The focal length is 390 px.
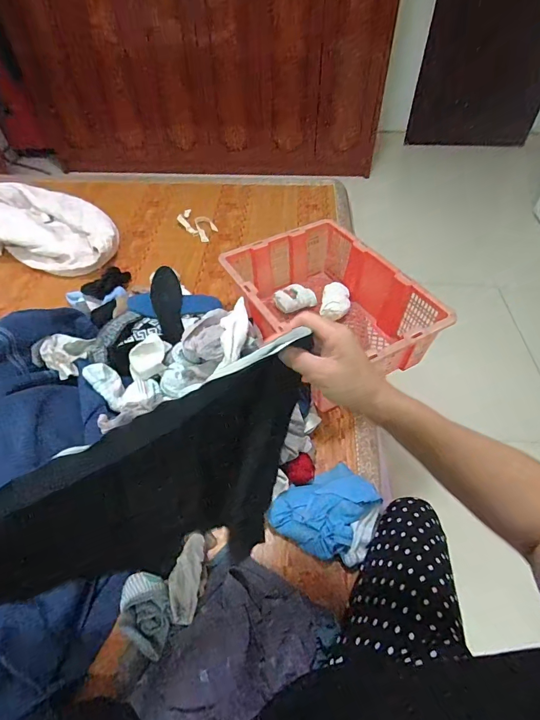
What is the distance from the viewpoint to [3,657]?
490 mm

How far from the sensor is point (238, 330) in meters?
0.750

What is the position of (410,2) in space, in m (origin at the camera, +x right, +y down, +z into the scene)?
(0.720, -1.840, 1.985)

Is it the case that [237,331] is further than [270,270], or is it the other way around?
[270,270]

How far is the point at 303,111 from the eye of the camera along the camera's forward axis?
73.55 inches

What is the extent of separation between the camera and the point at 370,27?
1.508m

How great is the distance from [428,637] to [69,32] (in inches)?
105.21

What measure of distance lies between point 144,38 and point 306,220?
1.418 metres

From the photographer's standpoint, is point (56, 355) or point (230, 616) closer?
point (230, 616)

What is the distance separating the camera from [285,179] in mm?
1463

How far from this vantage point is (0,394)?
651 mm

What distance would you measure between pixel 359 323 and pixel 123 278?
672 millimetres

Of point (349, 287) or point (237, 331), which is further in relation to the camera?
point (349, 287)

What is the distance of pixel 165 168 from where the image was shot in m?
2.257

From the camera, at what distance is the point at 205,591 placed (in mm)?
588

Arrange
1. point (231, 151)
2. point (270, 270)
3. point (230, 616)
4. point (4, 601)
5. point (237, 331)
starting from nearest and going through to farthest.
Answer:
point (4, 601)
point (230, 616)
point (237, 331)
point (270, 270)
point (231, 151)

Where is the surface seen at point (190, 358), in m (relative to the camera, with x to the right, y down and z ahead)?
(-0.168, -0.003, 0.821)

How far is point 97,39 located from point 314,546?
96.19 inches

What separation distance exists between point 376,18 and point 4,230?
1.538 metres

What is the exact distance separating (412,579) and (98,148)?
2583 mm

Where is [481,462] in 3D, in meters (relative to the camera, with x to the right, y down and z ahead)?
(0.197, 0.095, 0.360)

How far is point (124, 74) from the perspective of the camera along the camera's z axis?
1.988m

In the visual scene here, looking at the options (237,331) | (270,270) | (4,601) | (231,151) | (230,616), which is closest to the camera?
(4,601)
